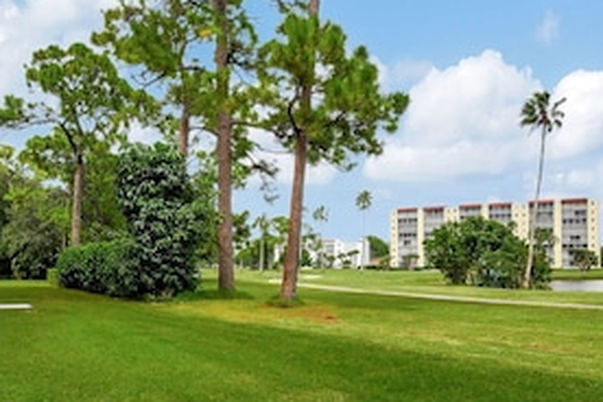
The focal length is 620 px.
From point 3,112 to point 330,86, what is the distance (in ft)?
55.8

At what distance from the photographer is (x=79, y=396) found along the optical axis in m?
5.71

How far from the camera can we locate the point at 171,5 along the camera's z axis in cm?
2012

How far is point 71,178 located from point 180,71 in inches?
449

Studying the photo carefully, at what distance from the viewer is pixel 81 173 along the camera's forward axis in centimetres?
2717

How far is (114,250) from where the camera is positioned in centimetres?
1865

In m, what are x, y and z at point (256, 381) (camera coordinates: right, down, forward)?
(-0.51, 2.01, 6.72)

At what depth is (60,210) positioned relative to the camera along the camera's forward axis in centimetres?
2987

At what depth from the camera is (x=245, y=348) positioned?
9.14m

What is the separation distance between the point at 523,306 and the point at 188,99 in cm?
1247

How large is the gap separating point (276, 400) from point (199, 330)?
551 cm

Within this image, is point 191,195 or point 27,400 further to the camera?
point 191,195

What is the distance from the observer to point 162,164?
17.2 m

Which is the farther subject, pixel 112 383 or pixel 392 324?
pixel 392 324

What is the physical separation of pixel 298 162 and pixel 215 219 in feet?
11.0

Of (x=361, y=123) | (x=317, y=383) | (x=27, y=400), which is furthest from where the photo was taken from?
(x=361, y=123)

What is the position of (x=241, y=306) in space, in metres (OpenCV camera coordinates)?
(-1.62, 2.84, 16.20)

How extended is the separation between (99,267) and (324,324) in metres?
9.55

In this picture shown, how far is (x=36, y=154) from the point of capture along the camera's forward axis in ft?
89.3

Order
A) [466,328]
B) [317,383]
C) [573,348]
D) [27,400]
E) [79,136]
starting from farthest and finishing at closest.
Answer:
[79,136] → [466,328] → [573,348] → [317,383] → [27,400]

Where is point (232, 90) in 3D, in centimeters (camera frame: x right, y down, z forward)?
(-195, -301, 1743)

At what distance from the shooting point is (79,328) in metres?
10.7

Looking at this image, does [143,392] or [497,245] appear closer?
[143,392]
